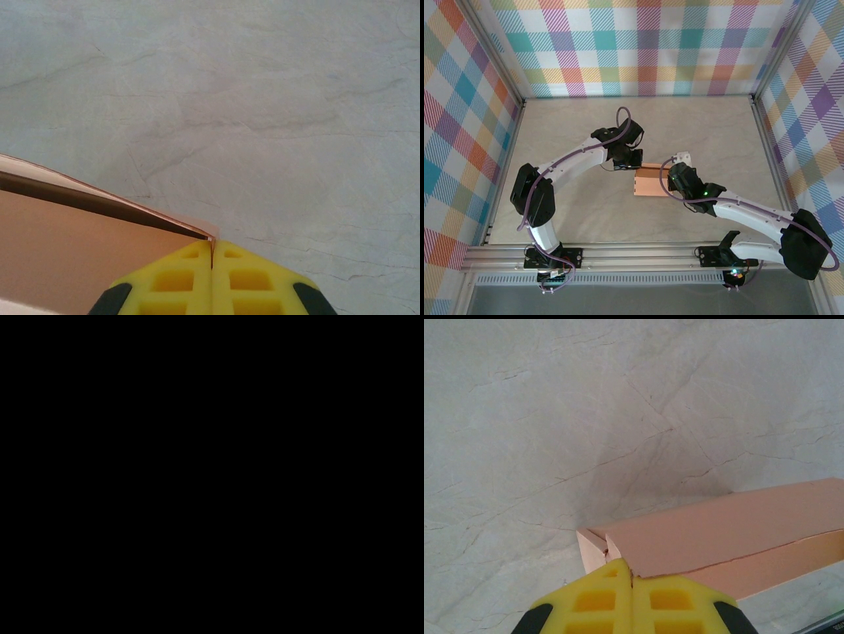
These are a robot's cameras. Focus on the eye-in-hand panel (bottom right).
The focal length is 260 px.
distance camera to the spot at pixel [800, 608] = 12.6 inches
viewer distance to the spot at pixel [678, 358] = 8.1 inches
sensor-to-spot at pixel [830, 461] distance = 11.1 inches
lens-to-spot at pixel [630, 595] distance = 2.6 inches
